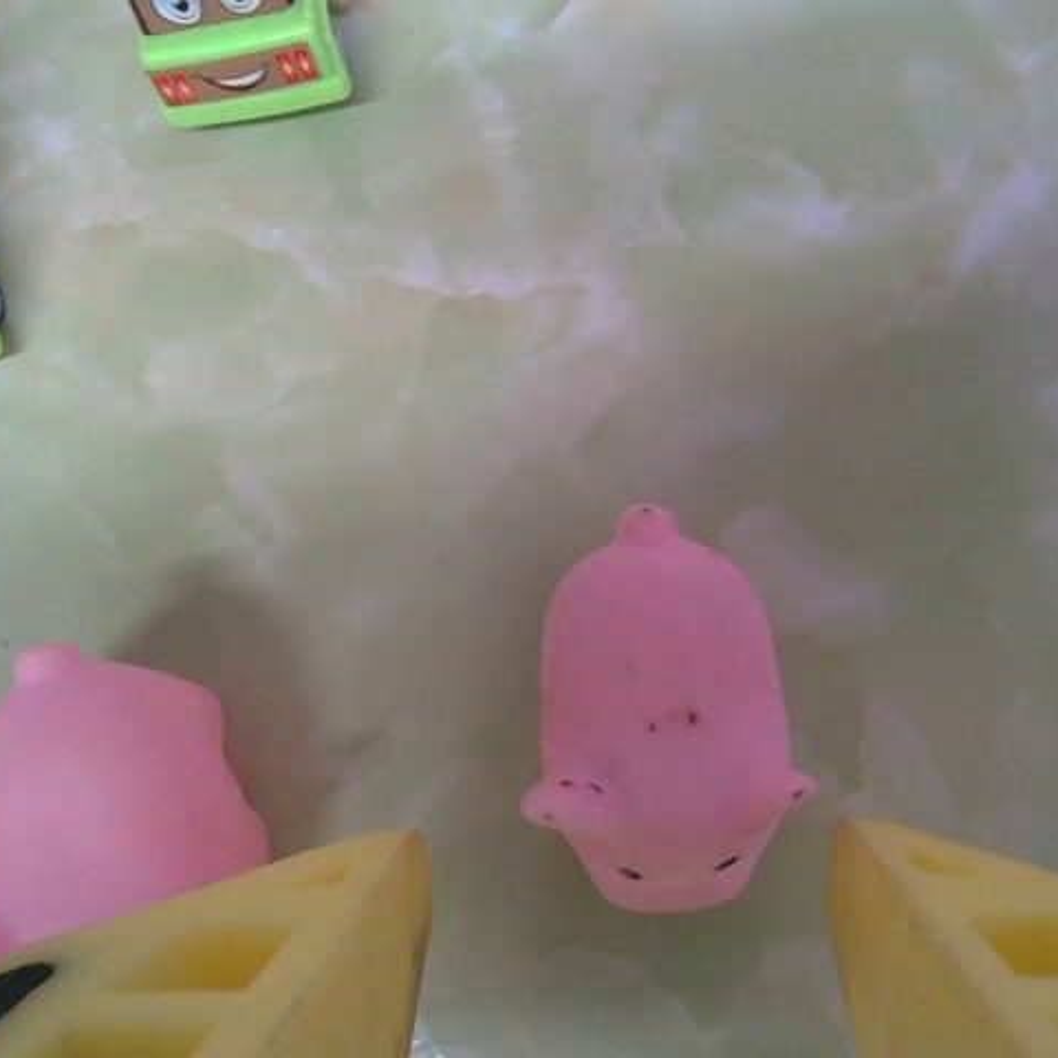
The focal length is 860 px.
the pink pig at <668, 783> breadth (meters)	0.04
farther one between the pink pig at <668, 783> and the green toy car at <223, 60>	green toy car
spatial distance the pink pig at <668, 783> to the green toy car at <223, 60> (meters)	0.12
